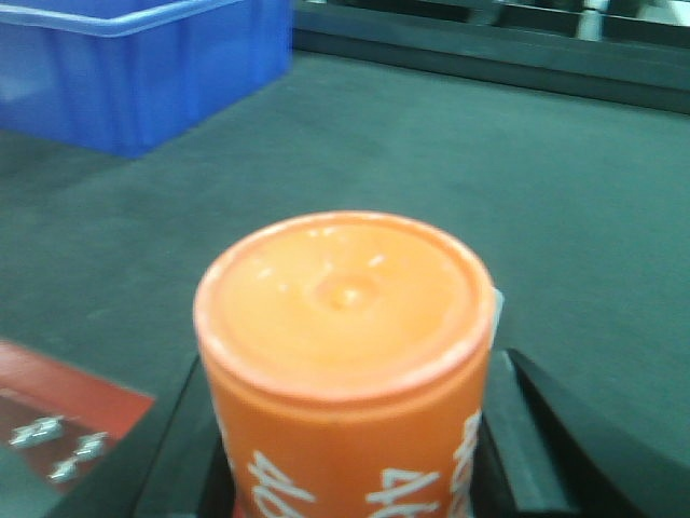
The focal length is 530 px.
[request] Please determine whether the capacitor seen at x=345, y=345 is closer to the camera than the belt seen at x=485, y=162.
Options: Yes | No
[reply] Yes
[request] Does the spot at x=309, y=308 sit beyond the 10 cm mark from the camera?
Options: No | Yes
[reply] No
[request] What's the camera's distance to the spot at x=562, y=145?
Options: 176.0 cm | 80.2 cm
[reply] 80.2 cm
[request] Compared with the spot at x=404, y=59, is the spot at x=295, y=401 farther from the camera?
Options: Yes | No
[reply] No
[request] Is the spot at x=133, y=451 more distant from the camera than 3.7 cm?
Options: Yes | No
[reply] Yes
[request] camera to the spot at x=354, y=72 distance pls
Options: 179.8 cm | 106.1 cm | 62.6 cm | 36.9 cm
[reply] 106.1 cm
